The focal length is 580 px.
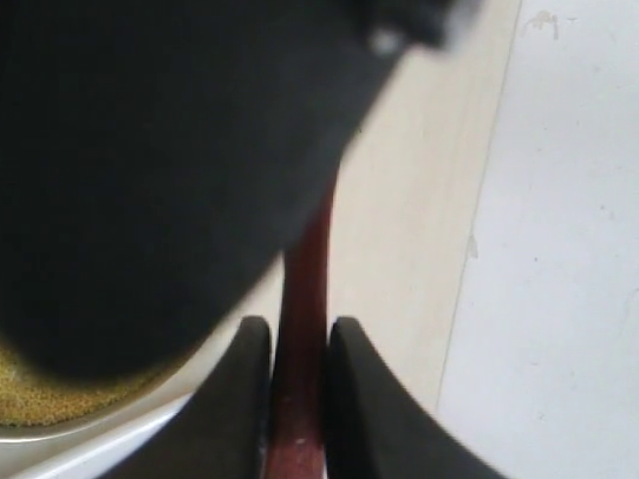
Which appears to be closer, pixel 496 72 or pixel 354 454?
pixel 354 454

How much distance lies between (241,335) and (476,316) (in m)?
0.522

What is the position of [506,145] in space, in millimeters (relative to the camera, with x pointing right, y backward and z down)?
(169, -531, -86)

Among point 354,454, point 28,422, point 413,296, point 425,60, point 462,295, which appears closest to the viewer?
point 354,454

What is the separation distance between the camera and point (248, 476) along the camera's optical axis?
68 millimetres

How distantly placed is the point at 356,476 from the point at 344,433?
12 millimetres

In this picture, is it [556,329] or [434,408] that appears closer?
[556,329]

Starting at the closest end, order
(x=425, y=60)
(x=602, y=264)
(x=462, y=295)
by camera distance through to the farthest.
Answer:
(x=425, y=60) < (x=602, y=264) < (x=462, y=295)

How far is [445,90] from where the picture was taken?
469 millimetres

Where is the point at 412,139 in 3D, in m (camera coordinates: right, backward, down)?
(0.074, -0.460, -0.079)

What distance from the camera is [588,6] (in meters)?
0.448

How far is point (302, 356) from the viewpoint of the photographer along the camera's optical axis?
102 millimetres

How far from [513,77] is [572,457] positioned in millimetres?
344

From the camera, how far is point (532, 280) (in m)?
0.538

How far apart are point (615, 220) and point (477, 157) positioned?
127mm

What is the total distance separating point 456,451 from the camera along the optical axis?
74 millimetres

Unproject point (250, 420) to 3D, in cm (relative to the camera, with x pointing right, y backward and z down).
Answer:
(-0.9, -7.9, 2.4)

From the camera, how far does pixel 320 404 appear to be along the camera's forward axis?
102mm

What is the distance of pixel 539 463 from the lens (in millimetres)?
576

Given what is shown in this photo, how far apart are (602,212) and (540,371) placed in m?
0.163

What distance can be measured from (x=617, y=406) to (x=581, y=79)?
270mm

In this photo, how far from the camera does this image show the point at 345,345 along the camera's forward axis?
0.102 meters

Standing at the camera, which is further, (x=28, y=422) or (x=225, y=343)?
(x=225, y=343)
